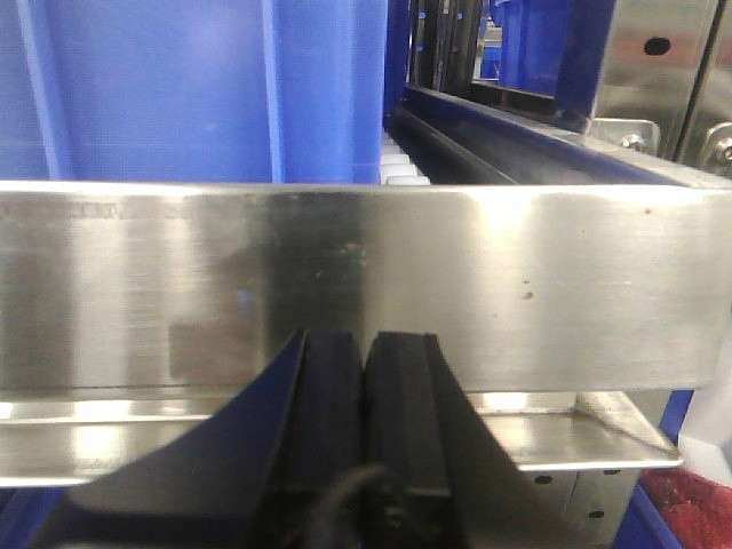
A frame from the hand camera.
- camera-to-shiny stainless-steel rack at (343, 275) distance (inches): 7
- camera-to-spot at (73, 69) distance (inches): 7
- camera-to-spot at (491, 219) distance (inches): 7
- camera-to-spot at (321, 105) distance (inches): 8
